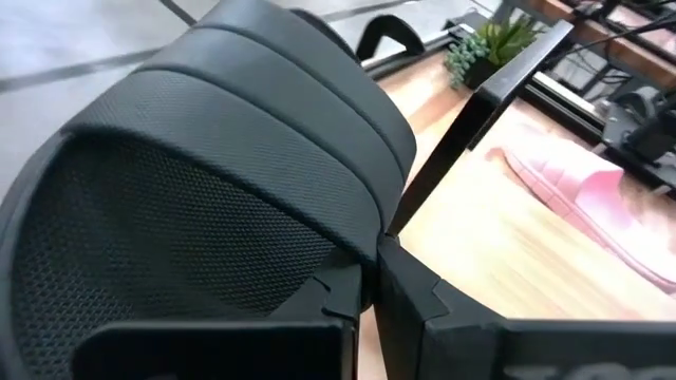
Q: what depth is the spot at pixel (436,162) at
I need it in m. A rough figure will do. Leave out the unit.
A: 0.16
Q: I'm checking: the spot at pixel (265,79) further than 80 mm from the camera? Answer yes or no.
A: yes
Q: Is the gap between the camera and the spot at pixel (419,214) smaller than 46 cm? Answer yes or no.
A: yes
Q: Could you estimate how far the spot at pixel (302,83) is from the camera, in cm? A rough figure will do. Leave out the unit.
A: 11
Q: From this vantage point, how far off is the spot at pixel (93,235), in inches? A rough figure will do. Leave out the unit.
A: 3
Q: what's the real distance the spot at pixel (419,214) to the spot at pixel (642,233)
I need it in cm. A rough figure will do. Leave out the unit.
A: 31
